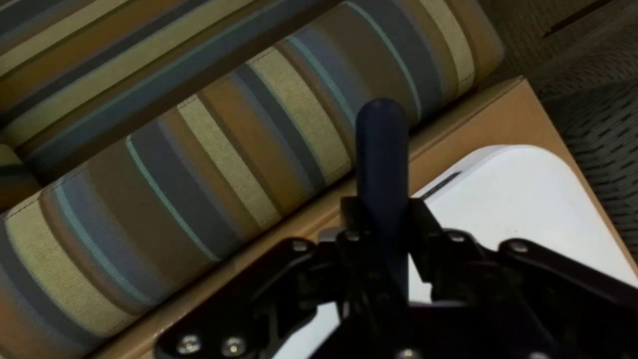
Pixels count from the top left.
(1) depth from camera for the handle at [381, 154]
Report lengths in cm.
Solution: 16.4 cm
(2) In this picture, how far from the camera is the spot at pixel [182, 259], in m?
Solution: 0.272 m
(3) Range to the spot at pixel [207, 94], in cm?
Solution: 27.5 cm
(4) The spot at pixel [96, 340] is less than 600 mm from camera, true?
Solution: yes
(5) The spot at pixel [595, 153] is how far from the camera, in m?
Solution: 0.326 m
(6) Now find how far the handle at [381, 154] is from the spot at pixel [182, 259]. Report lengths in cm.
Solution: 18.3 cm
